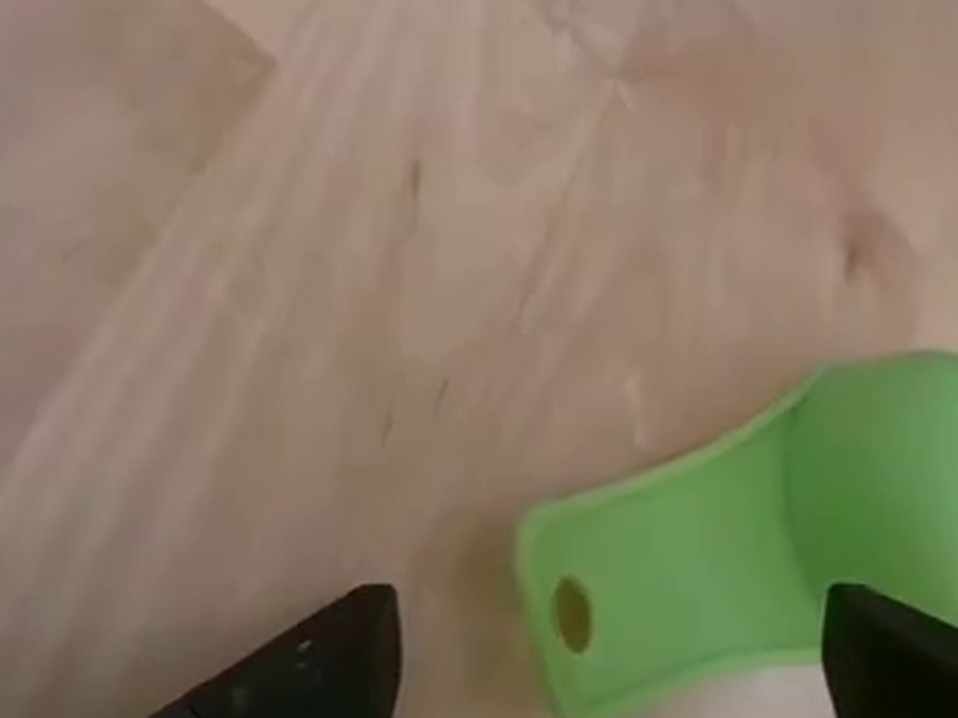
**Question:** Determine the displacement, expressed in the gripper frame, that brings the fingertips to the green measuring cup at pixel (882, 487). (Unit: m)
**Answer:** Roughly 0.047 metres right, 0.007 metres up and 0.035 metres forward.

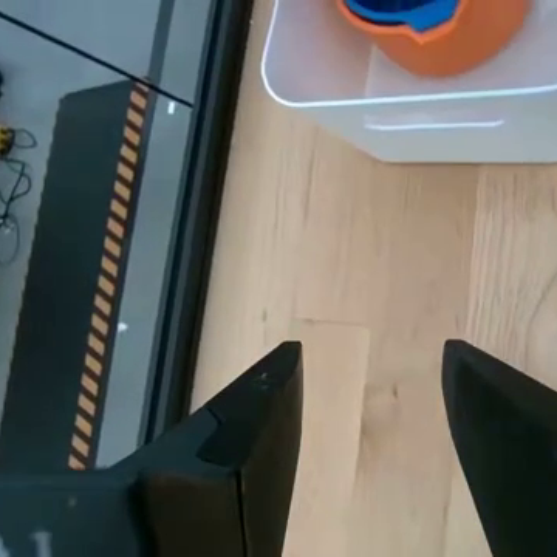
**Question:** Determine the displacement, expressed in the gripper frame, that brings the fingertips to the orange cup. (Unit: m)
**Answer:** Roughly 0.038 metres right, 0.076 metres up and 0.146 metres forward.

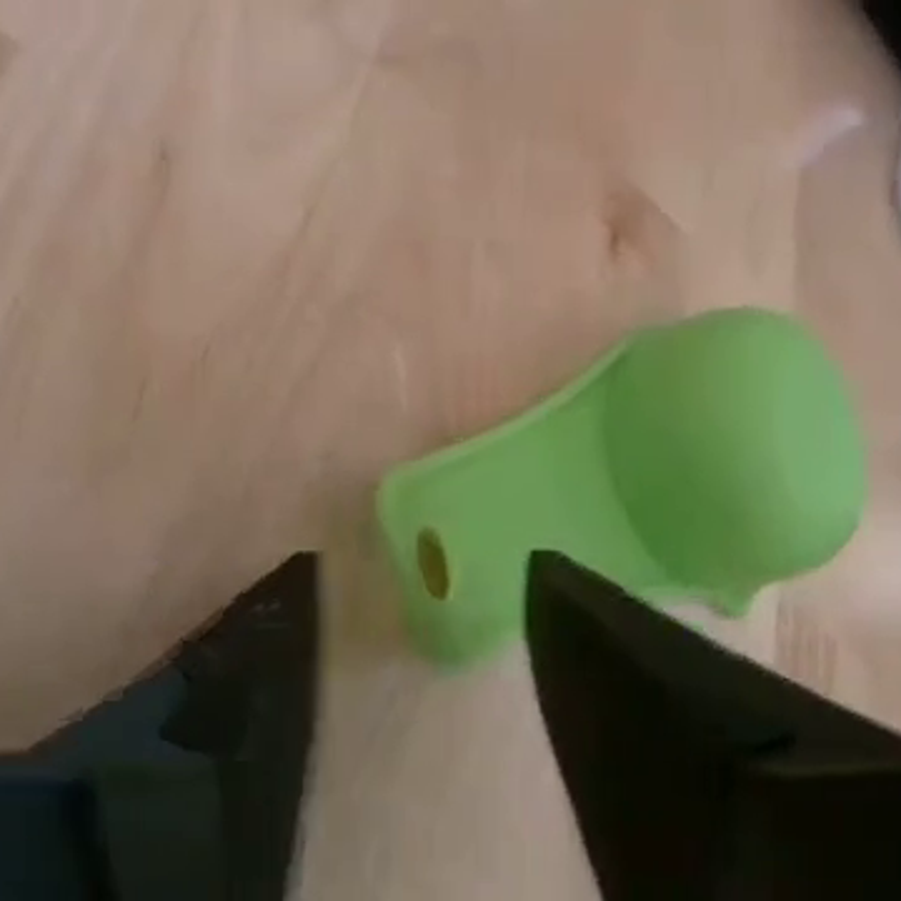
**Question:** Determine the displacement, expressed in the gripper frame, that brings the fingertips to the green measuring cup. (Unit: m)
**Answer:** Roughly 0.048 metres right, 0.004 metres up and 0.036 metres forward.

